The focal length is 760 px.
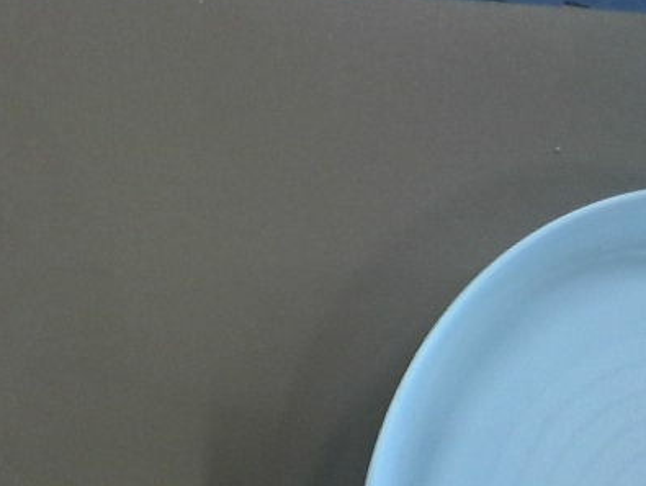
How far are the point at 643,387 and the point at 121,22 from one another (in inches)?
6.27

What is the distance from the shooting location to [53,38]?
185 mm

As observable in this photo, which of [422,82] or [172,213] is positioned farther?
[422,82]

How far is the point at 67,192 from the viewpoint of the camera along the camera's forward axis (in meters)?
0.179

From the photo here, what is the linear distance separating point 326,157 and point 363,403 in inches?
2.44

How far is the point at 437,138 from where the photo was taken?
0.202 meters

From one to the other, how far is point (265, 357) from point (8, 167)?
76 mm

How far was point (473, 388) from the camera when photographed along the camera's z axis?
0.182 meters

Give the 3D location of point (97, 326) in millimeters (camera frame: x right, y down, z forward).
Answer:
(-53, 19, 175)

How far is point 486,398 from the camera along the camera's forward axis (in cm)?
18.3

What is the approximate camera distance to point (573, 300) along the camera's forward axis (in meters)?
0.191

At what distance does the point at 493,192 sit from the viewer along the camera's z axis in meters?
0.203

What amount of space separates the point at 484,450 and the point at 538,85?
0.325 ft

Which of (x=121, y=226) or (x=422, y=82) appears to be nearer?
(x=121, y=226)

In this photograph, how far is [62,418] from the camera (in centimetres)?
17.0

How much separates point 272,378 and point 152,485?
36 millimetres

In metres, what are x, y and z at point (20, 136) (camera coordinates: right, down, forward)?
(-0.072, -0.025, 0.179)

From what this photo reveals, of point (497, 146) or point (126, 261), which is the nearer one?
point (126, 261)

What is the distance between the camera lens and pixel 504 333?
185 millimetres

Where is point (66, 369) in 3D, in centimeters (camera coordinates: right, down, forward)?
(-5.9, 2.9, 17.2)

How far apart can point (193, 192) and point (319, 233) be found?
3.3 cm
